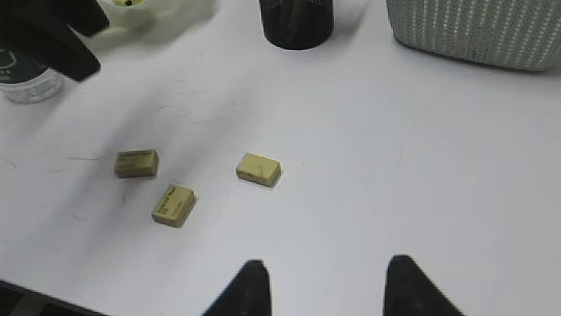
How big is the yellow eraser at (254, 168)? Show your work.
True size ≈ 3.4 cm
Endpoints: (240, 164), (279, 176)
Size in pixels = √((279 − 240)² + (176 − 164)²) = 41 px
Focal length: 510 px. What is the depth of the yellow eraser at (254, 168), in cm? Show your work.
Depth = focal length × true size / size in pixels = 510 × 3.4 / 41 = 42.3 cm
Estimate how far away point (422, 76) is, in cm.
50.5
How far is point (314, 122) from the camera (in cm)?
46.9
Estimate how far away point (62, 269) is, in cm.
37.8
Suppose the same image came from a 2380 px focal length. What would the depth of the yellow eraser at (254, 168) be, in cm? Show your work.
Depth = focal length × true size / size in pixels = 2380 × 3.4 / 41 = 197.4 cm
